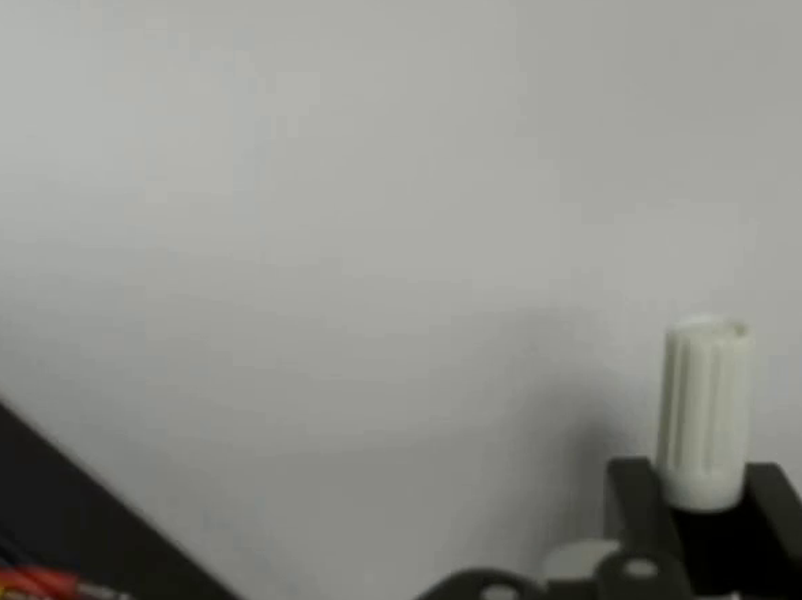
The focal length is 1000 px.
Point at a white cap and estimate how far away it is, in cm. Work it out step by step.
Pixel: (707, 380)
Edges: (697, 510), (714, 316)
Apparent size = sqrt((714 - 697)^2 + (510 - 316)^2) = 195 px
Actual size ≈ 3.2 cm
Distance from the camera = focal length * actual size / apparent size = 1000 * 3.2 / 195 = 16.4 cm
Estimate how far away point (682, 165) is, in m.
0.178
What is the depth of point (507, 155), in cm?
18.0
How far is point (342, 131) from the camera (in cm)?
18.1
